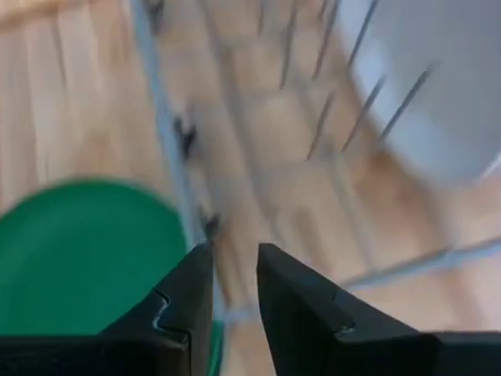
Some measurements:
toward the white plate at (486, 39), the camera-relative depth direction for the green plate at (76, 254): closer
Vertical direction in the photo, the green plate at (76, 254) to the white plate at (486, 39): up.
To align with the gripper, the green plate at (76, 254) must be shifted in the image frame to the right.
Carrying the green plate at (76, 254) to the white plate at (486, 39) means a horizontal move to the right in the frame.
